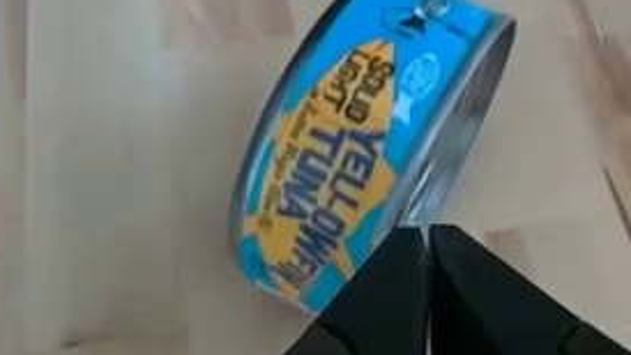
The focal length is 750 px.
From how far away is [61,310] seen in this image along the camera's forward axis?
21.1 cm

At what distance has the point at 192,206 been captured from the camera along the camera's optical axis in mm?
224

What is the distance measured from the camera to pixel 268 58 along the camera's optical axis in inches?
9.74

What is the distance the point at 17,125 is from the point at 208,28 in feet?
0.22

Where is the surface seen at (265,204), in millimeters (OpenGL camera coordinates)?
(-10, -5, -154)

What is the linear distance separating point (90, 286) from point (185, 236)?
1.13 inches

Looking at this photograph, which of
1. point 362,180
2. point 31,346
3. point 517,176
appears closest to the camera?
point 362,180

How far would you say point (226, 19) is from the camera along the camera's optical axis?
25.4 centimetres

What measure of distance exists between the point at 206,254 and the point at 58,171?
52 millimetres

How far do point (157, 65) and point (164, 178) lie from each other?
0.04 metres

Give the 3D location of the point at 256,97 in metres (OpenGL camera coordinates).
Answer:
(-0.018, 0.026, -0.241)

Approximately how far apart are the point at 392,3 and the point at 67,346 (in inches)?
4.97

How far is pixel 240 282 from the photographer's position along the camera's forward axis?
8.43 inches

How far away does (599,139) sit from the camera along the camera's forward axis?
0.23 m

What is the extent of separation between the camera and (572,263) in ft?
0.71

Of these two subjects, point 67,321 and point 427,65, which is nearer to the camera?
point 427,65

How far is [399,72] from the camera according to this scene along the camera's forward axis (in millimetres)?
145

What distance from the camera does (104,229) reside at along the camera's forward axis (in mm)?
221

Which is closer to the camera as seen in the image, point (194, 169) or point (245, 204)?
point (245, 204)

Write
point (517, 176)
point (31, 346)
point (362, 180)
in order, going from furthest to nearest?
point (517, 176) > point (31, 346) > point (362, 180)

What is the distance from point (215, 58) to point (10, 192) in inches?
2.92

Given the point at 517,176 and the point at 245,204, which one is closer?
the point at 245,204

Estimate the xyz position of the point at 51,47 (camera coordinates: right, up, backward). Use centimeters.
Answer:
(-8.5, 4.3, -24.9)
